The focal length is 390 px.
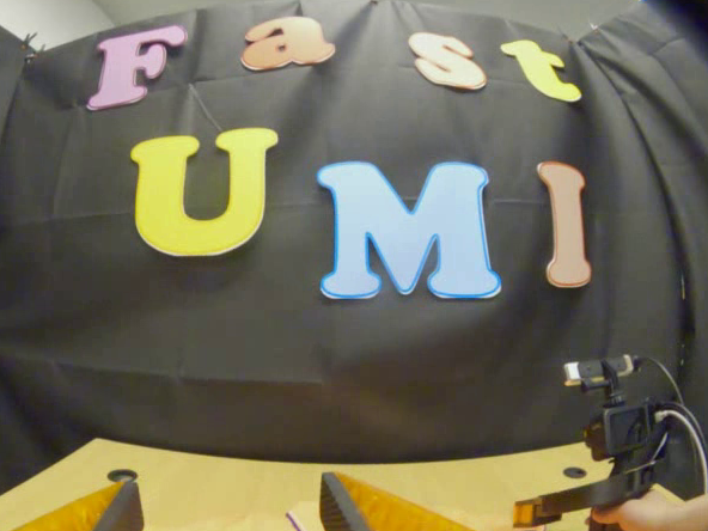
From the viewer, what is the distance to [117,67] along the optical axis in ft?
2.892

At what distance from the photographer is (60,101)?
845 millimetres

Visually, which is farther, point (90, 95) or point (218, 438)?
point (90, 95)

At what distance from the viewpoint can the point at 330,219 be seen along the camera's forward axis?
2.600 feet

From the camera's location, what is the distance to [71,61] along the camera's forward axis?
0.864 m

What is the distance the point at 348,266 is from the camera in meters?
0.785

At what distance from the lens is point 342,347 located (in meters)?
0.756

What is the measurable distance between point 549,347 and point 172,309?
0.838 m

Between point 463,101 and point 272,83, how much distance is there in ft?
1.539

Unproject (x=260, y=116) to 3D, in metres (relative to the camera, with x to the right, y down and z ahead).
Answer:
(-0.197, -0.413, 0.847)

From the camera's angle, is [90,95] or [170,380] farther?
[90,95]

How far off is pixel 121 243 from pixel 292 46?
74.7cm

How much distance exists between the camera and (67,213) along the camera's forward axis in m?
0.775

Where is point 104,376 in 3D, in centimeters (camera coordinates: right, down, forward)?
(-56.6, 28.9, 71.1)

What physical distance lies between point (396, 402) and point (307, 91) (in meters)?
0.821

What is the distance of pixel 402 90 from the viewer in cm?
84.9

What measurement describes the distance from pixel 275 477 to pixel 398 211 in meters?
0.646

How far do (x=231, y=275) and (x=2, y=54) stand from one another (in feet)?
4.260

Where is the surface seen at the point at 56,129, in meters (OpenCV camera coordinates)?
(-0.826, -0.512, 0.827)

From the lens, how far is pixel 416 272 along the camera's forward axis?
0.785 m

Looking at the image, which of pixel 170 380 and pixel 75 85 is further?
pixel 75 85
